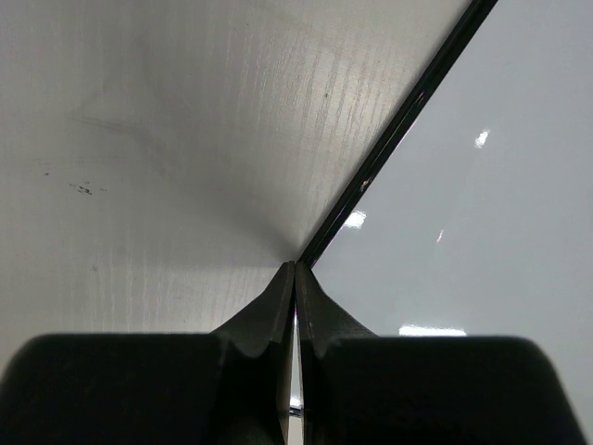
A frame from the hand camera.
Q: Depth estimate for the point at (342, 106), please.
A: The point at (342, 106) sits about 12.6 centimeters away.
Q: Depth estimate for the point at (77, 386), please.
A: The point at (77, 386) sits about 3.2 centimeters away.
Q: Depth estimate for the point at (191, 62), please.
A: The point at (191, 62) sits about 11.3 centimeters away.
